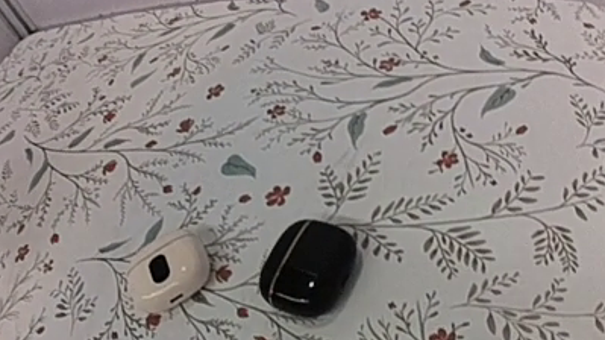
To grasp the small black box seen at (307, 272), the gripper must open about 4.4cm.
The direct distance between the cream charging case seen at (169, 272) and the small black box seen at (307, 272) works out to 8.6cm.
